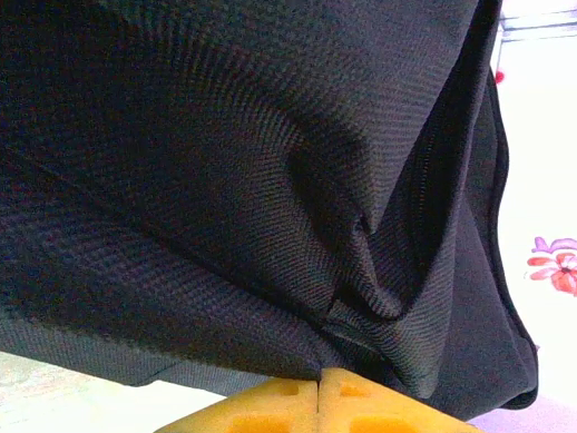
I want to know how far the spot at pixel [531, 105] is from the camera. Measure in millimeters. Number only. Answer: 668
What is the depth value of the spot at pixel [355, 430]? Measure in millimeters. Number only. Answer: 70
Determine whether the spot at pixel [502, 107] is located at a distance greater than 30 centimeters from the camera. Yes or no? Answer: Yes
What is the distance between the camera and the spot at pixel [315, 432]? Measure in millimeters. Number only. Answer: 64
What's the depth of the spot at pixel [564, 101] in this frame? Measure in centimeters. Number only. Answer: 64.0
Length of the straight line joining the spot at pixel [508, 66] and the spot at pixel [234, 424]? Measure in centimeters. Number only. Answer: 77.4
